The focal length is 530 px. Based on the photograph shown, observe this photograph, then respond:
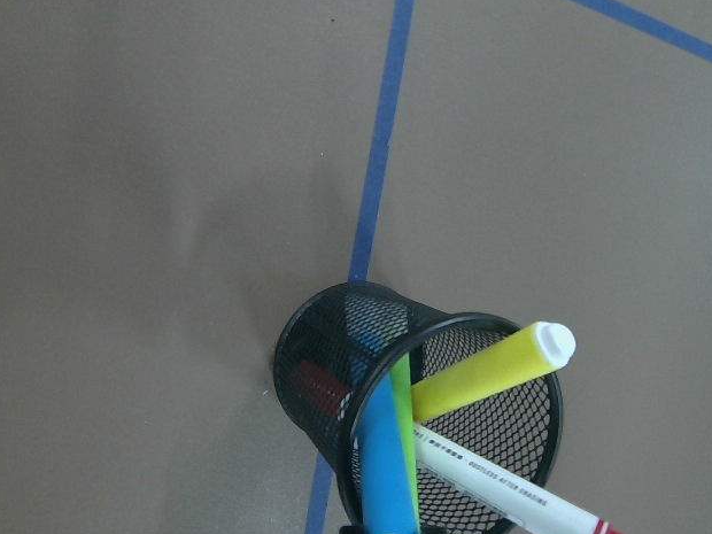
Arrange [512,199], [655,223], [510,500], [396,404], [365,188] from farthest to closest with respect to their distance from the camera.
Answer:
1. [655,223]
2. [512,199]
3. [365,188]
4. [396,404]
5. [510,500]

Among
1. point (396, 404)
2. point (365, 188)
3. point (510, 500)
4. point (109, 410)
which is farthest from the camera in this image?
point (365, 188)

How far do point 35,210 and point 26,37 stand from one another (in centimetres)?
6.5

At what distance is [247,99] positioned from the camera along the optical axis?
0.235 meters

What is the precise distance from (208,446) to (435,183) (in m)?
0.171

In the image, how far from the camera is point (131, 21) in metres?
0.214

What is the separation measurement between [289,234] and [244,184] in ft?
0.102

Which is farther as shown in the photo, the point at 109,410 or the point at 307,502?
the point at 307,502

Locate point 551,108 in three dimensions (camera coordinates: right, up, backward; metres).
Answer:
(0.110, 0.089, -0.300)

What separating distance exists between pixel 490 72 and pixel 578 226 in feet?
0.348

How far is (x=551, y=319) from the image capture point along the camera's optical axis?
0.320 m

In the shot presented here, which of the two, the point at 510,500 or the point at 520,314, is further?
the point at 520,314

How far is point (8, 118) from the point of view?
0.202 metres

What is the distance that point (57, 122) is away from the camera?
209mm

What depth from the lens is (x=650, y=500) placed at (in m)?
0.378

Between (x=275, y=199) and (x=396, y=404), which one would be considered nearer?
(x=396, y=404)

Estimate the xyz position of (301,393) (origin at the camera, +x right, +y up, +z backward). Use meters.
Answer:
(-0.023, -0.052, -0.221)

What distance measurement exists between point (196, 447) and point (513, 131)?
0.229 metres

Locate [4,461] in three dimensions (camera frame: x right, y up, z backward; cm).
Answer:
(-14.4, -8.0, -21.6)

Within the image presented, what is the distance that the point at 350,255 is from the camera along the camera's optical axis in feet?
0.866

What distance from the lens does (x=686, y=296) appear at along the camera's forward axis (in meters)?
0.364

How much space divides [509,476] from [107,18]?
230 millimetres

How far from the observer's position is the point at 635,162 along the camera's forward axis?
0.330 meters
